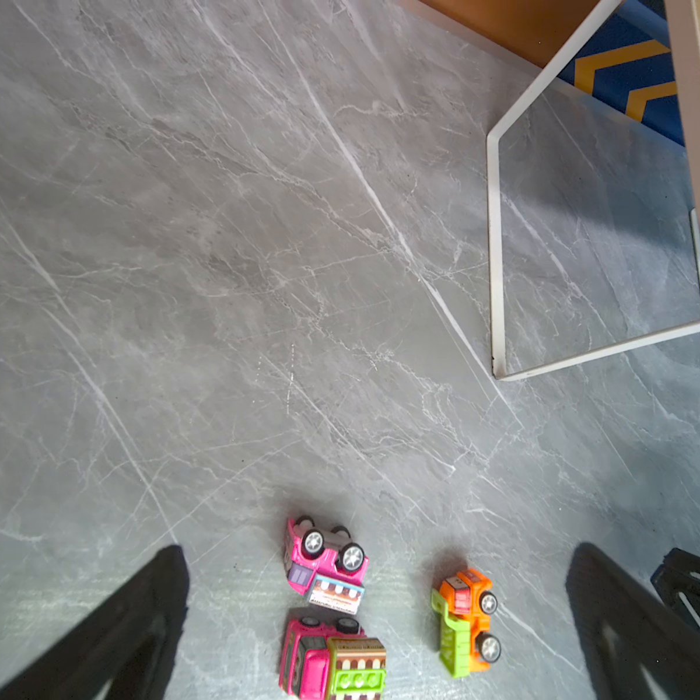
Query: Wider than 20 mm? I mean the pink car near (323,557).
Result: yes
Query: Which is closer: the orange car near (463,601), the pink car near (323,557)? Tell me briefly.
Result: Should be the pink car.
